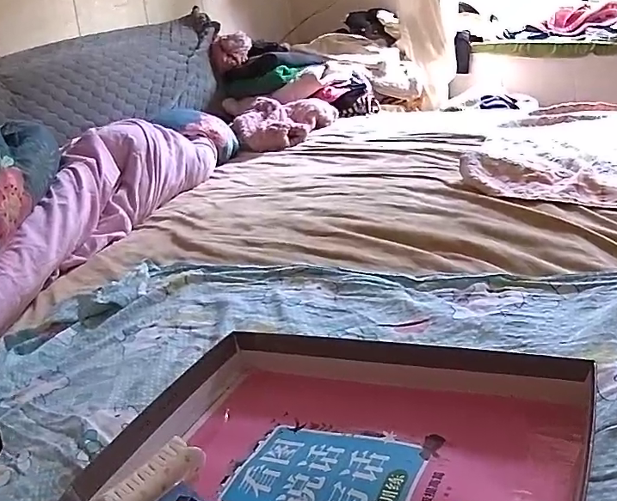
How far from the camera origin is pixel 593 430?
0.245 meters

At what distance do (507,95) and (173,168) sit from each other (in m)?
1.895

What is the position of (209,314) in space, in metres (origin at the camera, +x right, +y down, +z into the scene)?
(-0.117, 0.071, 0.614)

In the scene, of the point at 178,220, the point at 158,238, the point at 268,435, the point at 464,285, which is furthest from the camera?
the point at 178,220

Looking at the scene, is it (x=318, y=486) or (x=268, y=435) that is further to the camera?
(x=268, y=435)

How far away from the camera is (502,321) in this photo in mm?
441

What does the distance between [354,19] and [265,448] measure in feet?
9.103

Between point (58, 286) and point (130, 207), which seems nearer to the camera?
point (58, 286)

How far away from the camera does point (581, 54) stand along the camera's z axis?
2383 millimetres

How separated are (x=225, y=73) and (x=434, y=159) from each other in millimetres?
1495

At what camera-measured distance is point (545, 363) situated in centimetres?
32.2

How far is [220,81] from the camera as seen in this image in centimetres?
231.0

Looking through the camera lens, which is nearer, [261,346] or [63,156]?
[261,346]

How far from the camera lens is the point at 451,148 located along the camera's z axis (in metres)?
1.193

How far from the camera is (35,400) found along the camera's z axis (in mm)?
519

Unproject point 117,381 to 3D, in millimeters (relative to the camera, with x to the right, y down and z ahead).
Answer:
(-201, 125, 510)

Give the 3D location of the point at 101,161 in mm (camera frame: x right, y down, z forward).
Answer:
(-448, -208, 1077)

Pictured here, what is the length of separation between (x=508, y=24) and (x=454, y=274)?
2749 mm

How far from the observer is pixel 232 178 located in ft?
4.501

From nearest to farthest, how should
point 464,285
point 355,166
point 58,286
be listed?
point 464,285 < point 58,286 < point 355,166

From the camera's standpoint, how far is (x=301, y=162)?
1367mm

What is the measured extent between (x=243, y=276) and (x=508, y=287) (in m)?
0.345

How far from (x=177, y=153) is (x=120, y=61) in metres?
0.886
